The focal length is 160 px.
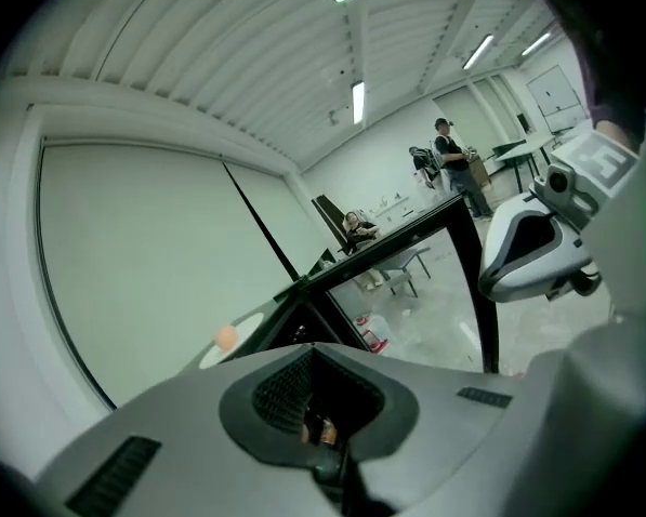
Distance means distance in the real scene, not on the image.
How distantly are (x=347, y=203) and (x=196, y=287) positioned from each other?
4.290 meters

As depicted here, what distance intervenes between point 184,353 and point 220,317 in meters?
0.316

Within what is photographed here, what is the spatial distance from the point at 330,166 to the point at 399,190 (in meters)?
2.055

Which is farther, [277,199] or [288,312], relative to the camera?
[277,199]

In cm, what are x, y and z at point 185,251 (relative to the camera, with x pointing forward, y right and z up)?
(85.8, -88.4, 5.1)

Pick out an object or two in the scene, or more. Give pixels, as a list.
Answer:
- egg (224, 335)

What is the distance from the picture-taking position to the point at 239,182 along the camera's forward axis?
1.859 meters

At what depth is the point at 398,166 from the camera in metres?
3.991

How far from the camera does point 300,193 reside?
11.940 feet

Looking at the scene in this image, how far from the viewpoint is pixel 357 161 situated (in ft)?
13.784

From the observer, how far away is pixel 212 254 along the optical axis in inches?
41.48

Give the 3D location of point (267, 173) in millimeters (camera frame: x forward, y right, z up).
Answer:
(2963, -1087, 1713)

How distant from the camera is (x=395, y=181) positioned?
4093mm

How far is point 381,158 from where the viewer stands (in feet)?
13.303

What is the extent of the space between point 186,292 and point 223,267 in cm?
36.6

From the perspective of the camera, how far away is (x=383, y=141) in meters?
3.940

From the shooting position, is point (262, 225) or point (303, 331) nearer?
point (303, 331)

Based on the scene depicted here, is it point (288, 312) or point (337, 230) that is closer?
point (288, 312)
